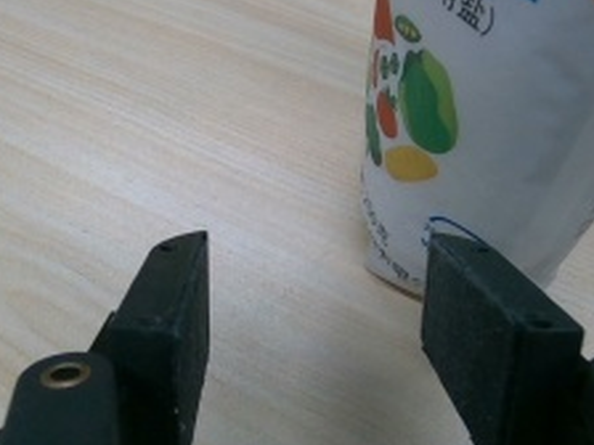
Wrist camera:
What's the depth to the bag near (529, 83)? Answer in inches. 3.4in.
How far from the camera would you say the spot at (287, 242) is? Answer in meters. 0.174m.
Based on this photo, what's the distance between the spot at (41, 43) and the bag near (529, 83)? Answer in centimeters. 20.0cm.
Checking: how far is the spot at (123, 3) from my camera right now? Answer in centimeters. 24.1cm.
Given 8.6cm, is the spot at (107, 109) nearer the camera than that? Nope.
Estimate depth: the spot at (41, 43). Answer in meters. 0.225m.
